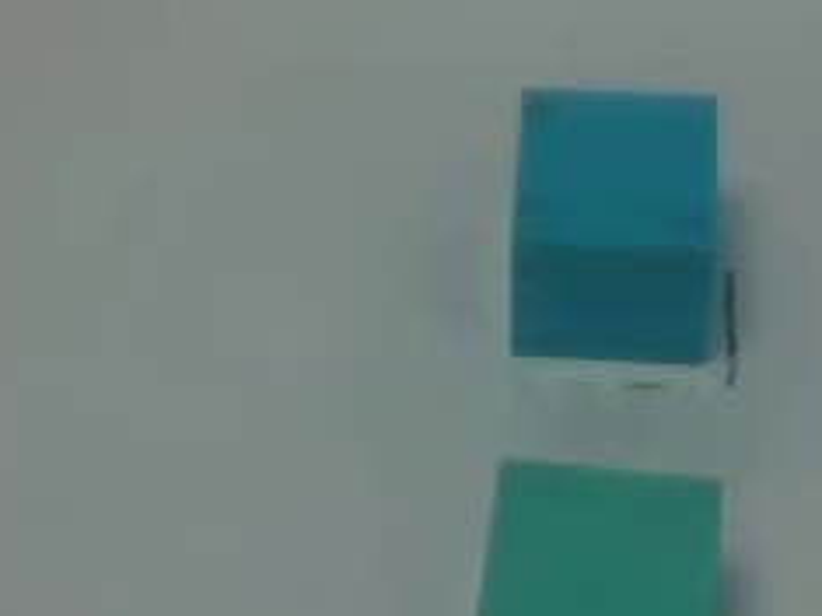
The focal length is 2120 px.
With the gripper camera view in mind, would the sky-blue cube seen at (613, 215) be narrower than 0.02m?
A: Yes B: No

B

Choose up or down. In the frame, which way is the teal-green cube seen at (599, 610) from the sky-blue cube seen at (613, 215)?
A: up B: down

B

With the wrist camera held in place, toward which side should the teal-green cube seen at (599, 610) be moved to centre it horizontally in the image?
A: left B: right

A

